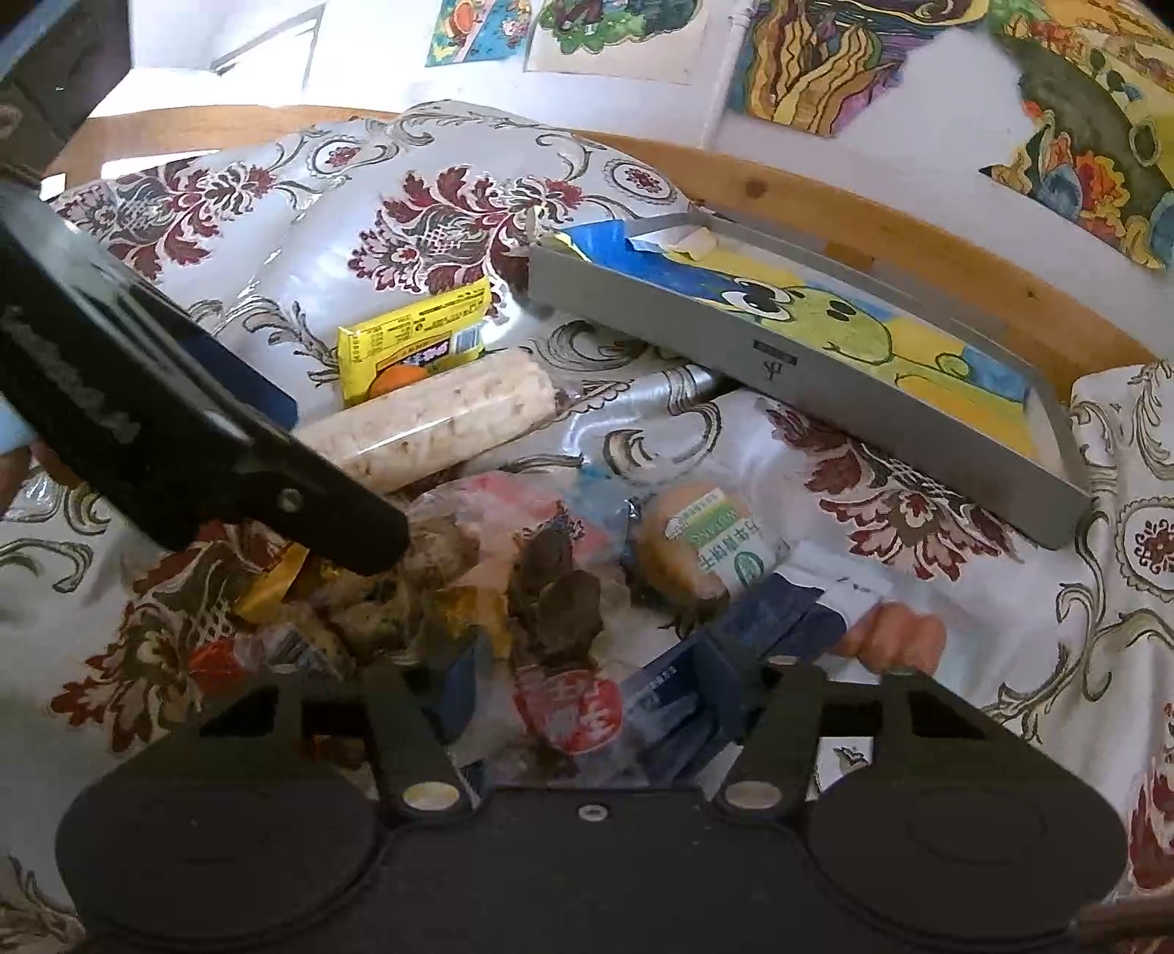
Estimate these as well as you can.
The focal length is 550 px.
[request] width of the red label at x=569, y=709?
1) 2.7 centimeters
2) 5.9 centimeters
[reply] 1)
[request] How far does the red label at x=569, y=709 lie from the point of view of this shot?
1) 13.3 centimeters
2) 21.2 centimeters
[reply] 1)
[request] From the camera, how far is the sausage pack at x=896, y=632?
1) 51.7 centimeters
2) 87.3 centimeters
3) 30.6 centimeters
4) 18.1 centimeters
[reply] 4)
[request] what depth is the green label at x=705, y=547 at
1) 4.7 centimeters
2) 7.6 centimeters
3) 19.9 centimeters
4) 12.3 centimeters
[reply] 3)
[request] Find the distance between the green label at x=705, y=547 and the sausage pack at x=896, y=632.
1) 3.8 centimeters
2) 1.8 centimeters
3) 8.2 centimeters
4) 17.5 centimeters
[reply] 3)
